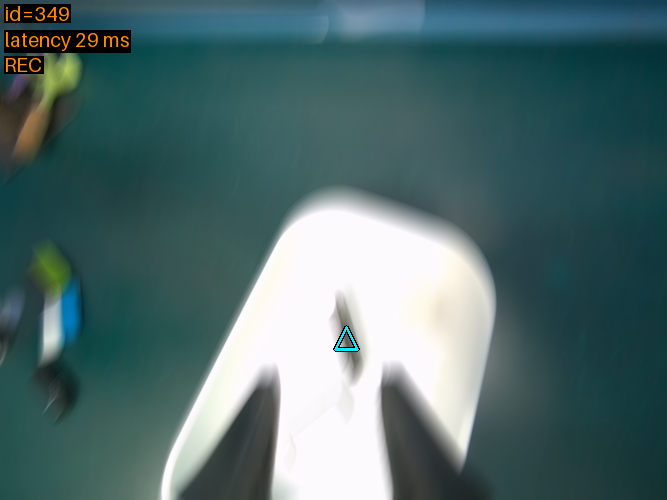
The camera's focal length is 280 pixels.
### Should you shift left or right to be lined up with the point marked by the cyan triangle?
right

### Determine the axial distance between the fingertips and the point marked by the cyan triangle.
about 123mm

